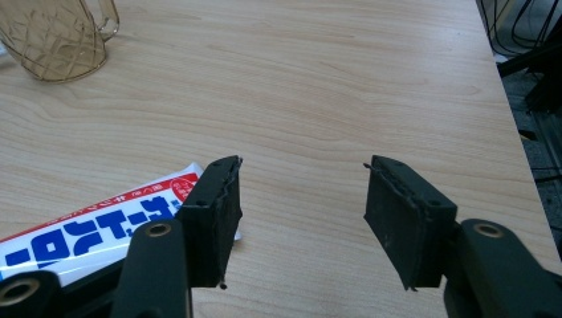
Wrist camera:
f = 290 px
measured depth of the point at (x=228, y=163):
4.0 in
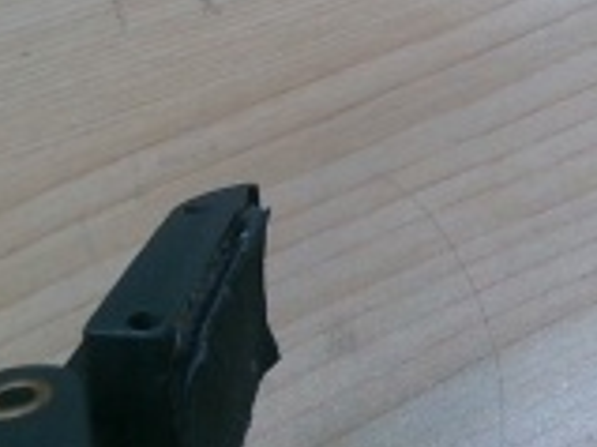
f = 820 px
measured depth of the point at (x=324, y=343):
5.9 in
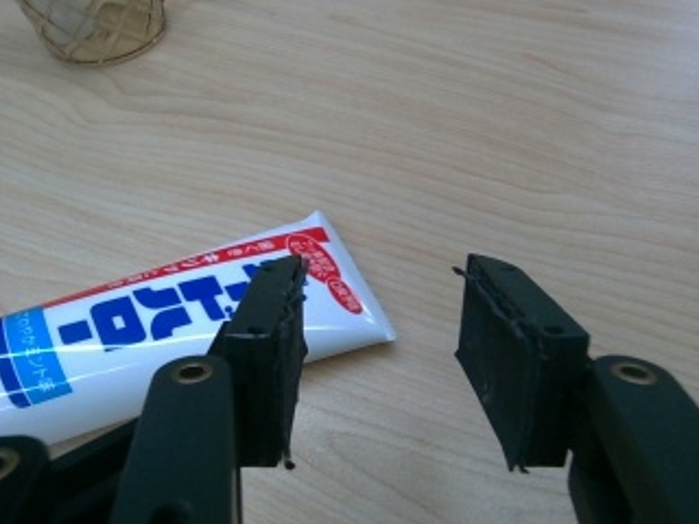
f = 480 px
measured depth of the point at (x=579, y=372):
2.9 in
